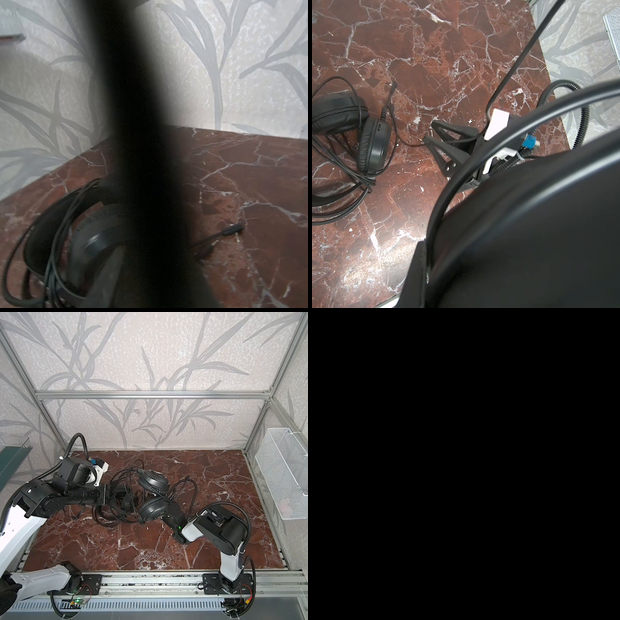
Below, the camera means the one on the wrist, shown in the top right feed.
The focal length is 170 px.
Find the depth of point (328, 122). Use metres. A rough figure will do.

0.24 metres.

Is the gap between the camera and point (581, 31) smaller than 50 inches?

Yes.

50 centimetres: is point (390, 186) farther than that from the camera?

No.

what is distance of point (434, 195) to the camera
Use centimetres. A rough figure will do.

42 centimetres.

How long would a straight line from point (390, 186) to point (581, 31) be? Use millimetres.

799 millimetres.

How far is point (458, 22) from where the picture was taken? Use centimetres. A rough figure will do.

53 centimetres.

